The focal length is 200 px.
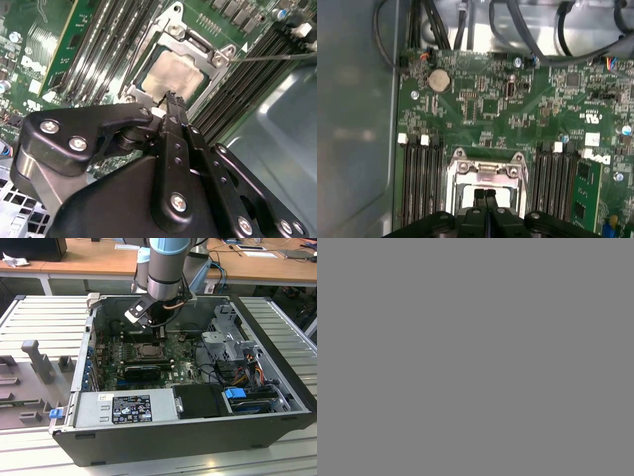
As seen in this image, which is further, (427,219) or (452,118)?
(452,118)

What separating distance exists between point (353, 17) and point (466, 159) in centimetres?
13.8

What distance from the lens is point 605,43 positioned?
18.9cm

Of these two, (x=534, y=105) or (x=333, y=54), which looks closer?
(x=333, y=54)

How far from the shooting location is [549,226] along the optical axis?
0.321 feet

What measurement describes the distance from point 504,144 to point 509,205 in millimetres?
57

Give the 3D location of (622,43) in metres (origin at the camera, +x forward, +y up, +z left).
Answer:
(0.162, 0.065, -0.124)

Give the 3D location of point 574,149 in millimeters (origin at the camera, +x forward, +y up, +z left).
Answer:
(170, -24, -87)

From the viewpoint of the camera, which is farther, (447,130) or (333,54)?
(447,130)

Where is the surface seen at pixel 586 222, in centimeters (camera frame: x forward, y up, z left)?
(15.7, -8.2, -9.1)

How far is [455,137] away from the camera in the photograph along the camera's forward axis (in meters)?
0.187

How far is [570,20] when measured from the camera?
19.0cm

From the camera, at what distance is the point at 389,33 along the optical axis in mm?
168

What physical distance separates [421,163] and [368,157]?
5.0cm

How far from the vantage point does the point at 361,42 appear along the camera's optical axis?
0.133m

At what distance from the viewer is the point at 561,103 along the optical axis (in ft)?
0.593

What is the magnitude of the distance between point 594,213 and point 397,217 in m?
0.175

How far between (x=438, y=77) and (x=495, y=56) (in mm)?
56

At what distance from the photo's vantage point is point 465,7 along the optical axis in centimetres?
19.3

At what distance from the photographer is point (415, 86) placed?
7.37 inches

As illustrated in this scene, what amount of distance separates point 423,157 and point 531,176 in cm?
10.3
